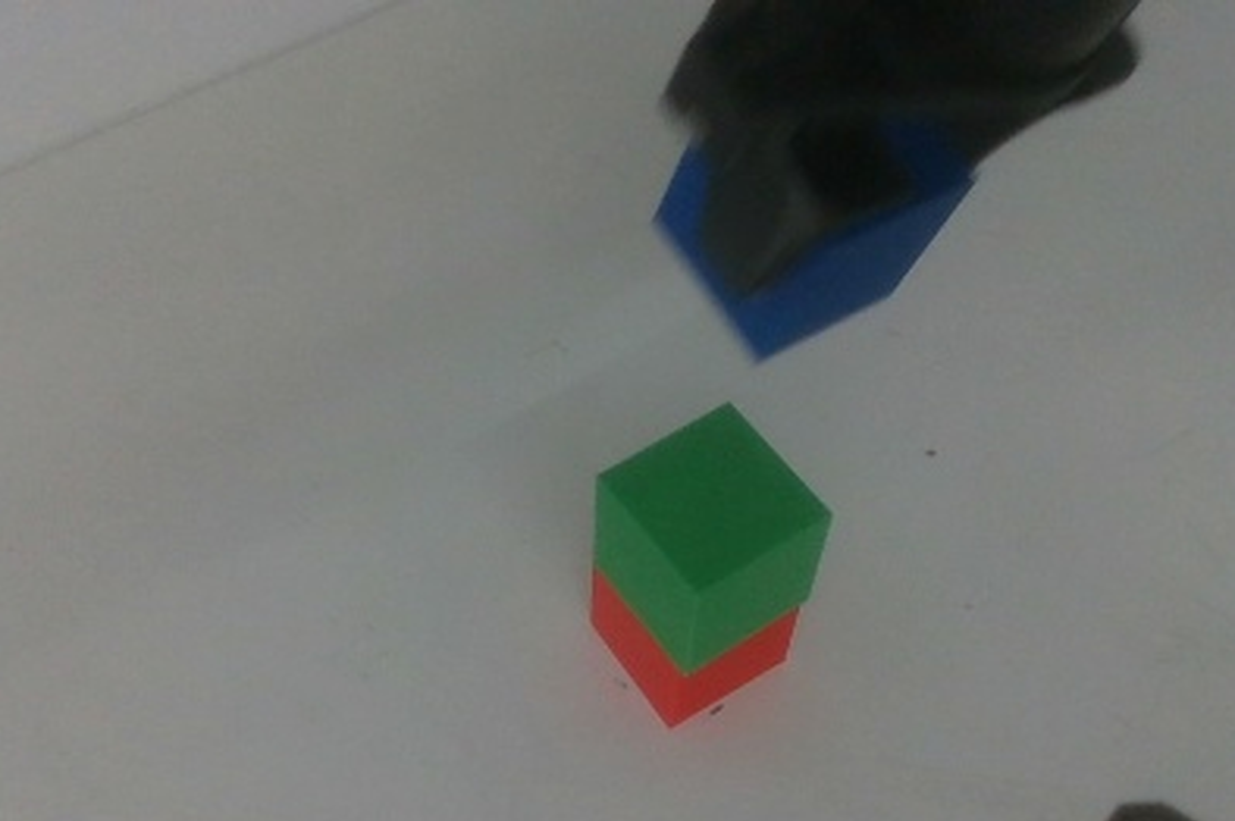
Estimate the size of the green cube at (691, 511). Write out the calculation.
Real size ≈ 6.7 cm
Edge pixels: (643, 450), (775, 618)
Size in the image = √((775 - 643)² + (618 - 450)²) = 214 px
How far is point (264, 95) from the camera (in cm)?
64.4
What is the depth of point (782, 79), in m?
0.271
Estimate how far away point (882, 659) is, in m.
0.493
